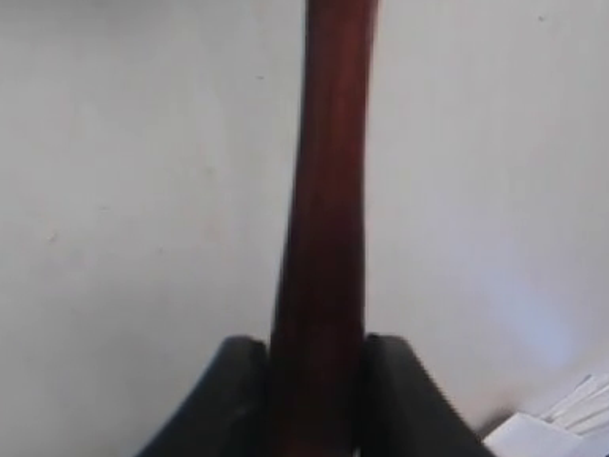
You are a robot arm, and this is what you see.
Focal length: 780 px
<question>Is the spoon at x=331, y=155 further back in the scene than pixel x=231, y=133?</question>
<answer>nope</answer>
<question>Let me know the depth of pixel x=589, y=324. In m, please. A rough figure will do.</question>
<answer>0.47 meters</answer>
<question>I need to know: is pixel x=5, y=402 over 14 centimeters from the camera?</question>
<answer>yep</answer>
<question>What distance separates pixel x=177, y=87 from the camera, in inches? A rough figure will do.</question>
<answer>9 inches</answer>
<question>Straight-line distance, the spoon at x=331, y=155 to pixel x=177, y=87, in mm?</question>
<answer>138 millimeters</answer>
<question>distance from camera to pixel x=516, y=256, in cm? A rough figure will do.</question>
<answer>38 centimeters</answer>
